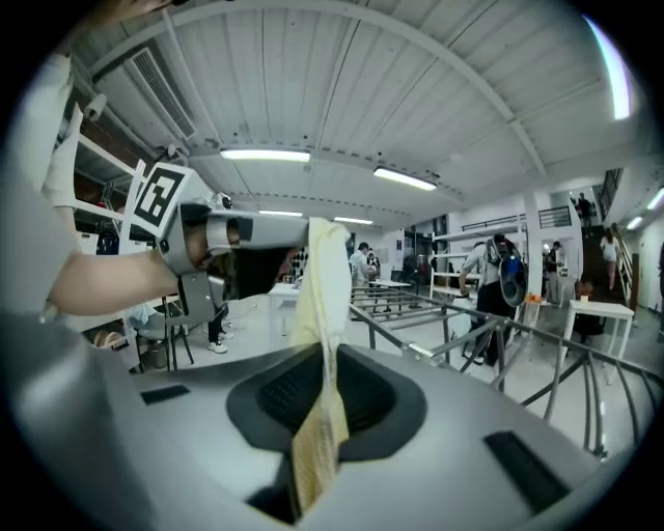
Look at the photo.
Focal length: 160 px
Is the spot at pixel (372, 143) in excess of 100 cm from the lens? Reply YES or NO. YES.
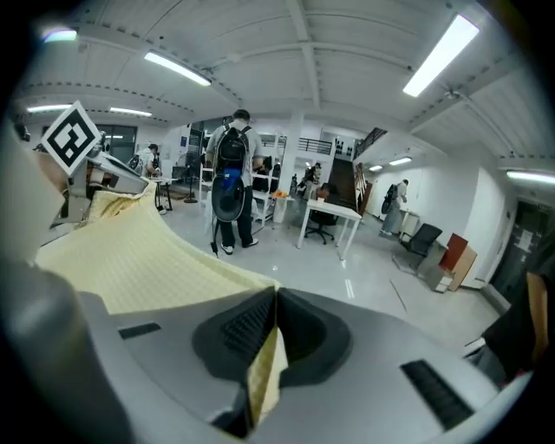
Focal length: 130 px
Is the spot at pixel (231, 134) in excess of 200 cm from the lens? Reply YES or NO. NO.
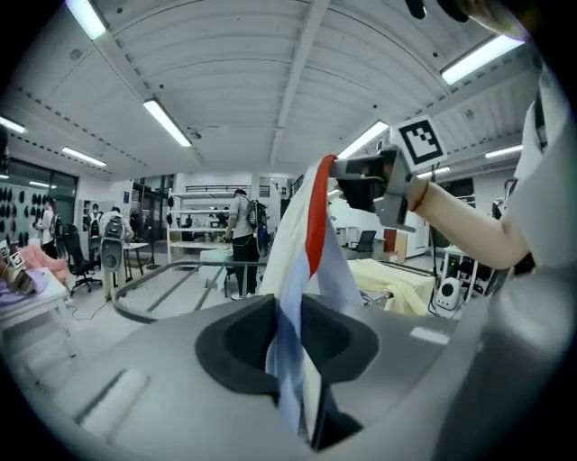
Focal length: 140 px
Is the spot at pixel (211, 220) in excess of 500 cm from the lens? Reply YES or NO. NO.
